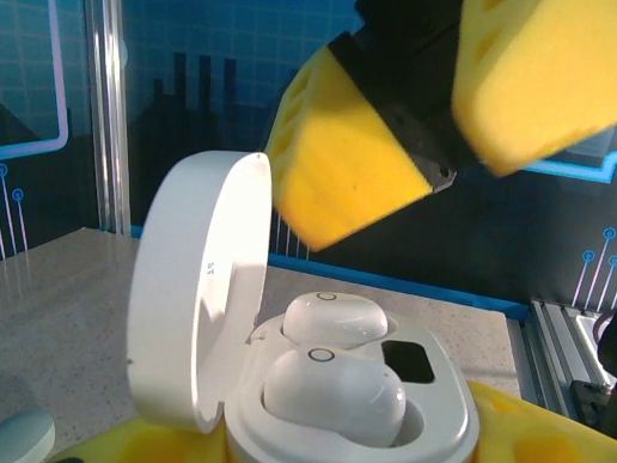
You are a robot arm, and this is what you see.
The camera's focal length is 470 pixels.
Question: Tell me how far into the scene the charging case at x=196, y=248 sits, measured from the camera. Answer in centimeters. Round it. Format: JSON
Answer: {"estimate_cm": 5}

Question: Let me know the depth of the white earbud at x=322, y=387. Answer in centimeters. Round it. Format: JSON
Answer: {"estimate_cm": 7}

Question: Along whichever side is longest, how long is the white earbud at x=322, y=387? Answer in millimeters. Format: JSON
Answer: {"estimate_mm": 21}

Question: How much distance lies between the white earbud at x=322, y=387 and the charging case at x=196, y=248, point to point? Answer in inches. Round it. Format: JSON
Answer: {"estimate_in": 1}

